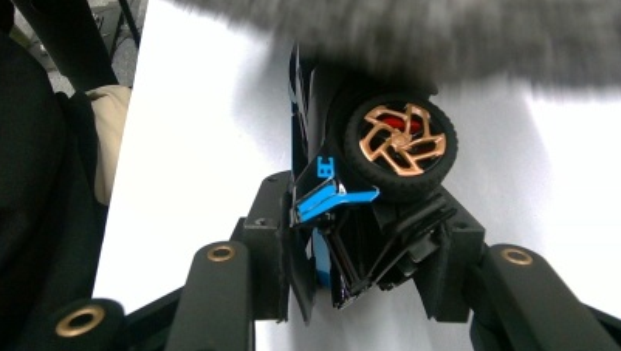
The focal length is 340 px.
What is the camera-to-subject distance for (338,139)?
0.07 m

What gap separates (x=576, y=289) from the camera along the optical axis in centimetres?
11.0

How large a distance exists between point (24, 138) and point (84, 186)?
4.3 cm

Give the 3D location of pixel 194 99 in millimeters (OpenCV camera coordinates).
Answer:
(-54, -36, 158)

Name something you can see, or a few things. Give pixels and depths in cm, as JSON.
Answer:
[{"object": "bronze-spoked wheel", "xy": [403, 144], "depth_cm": 7.0}]

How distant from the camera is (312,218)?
0.07m

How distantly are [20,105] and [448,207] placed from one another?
0.853 ft

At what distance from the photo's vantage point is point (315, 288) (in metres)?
0.10

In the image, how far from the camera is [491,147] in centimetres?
13.7

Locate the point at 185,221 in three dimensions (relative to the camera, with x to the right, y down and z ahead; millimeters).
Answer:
(-48, 18, 129)

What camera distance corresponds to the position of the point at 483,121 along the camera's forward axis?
144 mm

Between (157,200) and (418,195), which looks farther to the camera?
(157,200)

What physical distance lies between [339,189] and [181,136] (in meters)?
0.10

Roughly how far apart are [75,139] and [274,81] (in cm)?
18.1

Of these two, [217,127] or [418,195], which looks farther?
[217,127]

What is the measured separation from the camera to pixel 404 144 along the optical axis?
0.230ft

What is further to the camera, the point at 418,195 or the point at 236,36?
the point at 236,36

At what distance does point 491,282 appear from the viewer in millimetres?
62
